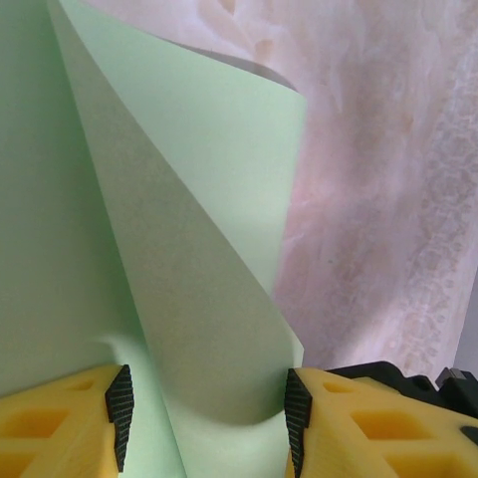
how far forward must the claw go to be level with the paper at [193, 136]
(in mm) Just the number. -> 28
